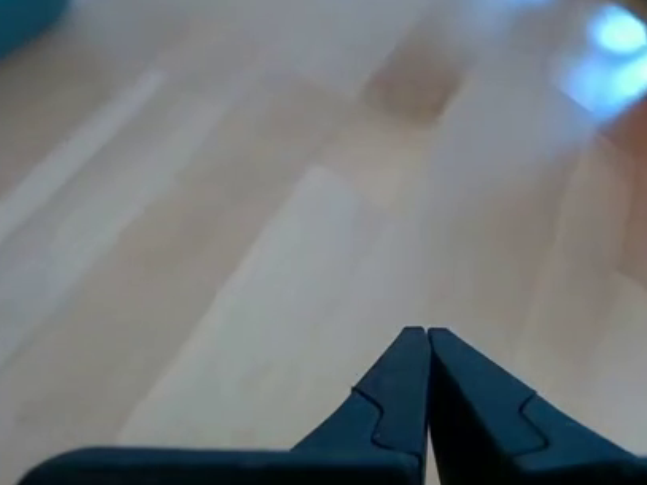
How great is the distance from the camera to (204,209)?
24.1 centimetres

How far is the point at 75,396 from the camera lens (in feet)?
0.638

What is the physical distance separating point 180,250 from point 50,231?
0.167 ft

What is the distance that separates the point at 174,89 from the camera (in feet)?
0.863

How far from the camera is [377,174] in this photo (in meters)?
0.278

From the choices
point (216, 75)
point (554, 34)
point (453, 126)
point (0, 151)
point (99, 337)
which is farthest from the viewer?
point (554, 34)

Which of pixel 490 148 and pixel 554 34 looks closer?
pixel 490 148

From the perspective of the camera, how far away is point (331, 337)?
0.231 meters

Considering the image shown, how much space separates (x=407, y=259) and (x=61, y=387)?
0.160 m

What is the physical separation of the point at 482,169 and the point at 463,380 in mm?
246

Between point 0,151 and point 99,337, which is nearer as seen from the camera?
point 99,337

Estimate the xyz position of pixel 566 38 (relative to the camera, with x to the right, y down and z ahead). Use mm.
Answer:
(186, -156, 383)

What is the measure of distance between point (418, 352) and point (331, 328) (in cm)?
14.7

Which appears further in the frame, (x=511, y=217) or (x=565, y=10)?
(x=565, y=10)

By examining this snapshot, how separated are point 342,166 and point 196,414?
0.141 metres

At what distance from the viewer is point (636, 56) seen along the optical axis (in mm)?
403

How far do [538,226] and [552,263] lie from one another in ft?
0.077

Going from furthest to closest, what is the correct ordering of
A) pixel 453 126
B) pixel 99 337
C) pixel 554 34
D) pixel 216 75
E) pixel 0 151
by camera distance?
pixel 554 34 → pixel 453 126 → pixel 216 75 → pixel 0 151 → pixel 99 337

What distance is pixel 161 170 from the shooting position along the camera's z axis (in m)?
0.243

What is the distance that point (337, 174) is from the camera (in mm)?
270

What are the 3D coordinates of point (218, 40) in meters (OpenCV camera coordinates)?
(-0.056, -0.108, 0.284)

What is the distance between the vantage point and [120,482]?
3.5 cm

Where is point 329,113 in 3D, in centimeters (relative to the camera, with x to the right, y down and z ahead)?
(0.4, -7.0, 28.5)
